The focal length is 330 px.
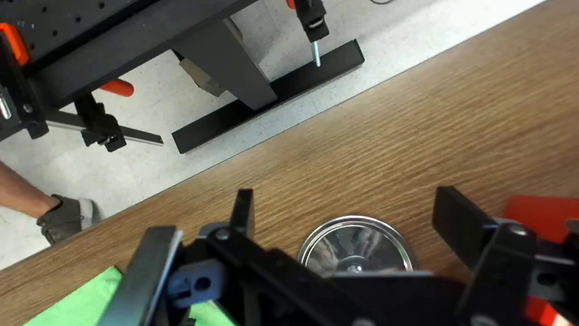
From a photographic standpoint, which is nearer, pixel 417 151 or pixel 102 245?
pixel 417 151

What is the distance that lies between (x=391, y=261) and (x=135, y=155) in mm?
883

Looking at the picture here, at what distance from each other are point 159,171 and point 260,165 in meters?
0.76

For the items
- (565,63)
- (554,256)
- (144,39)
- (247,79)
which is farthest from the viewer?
(247,79)

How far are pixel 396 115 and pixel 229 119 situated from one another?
0.67 meters

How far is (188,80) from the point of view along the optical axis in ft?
3.08

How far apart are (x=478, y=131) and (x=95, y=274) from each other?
14.08 inches

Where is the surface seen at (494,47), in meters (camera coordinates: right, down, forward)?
(0.162, -0.092, 0.263)

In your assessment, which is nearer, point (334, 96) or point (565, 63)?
point (565, 63)

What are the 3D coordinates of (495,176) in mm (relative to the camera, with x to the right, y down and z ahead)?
(162, 10, 262)

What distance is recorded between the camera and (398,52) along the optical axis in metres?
0.87

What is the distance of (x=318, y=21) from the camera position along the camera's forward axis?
0.31 meters

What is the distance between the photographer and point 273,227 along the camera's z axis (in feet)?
0.94

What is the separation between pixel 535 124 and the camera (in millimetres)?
259

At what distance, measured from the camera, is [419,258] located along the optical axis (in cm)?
26.8

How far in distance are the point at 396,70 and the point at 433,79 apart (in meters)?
0.64

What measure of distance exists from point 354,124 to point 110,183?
91.6 centimetres

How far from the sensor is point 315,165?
282mm

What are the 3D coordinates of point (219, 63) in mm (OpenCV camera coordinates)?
(-93, -133, 438)

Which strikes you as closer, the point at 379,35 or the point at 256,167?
the point at 256,167

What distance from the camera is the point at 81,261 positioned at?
1.016 feet

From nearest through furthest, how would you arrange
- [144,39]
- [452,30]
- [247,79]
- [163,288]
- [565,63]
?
[163,288] < [565,63] < [144,39] < [247,79] < [452,30]

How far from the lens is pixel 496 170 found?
0.26 metres
